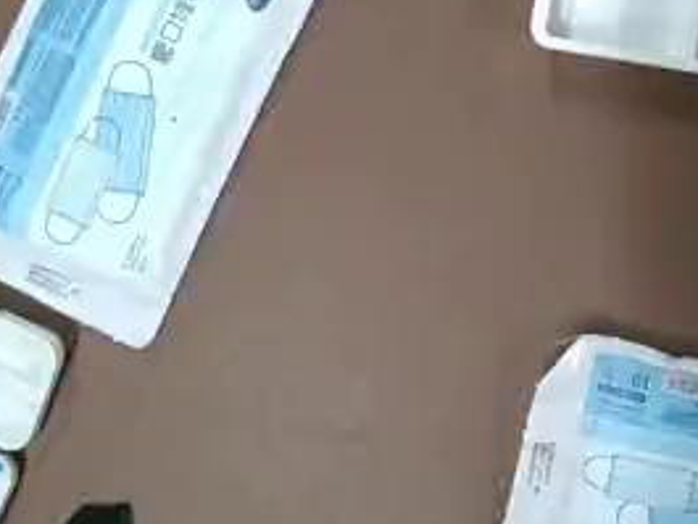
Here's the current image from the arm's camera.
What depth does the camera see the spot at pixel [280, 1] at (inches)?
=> 22.8 inches
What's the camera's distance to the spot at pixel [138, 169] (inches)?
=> 23.5 inches
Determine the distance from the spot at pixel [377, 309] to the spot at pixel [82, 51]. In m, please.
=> 0.221 metres
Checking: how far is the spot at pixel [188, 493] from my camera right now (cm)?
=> 62.4 centimetres
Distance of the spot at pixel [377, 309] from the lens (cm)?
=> 59.3 centimetres
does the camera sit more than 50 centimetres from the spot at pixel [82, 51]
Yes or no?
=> yes
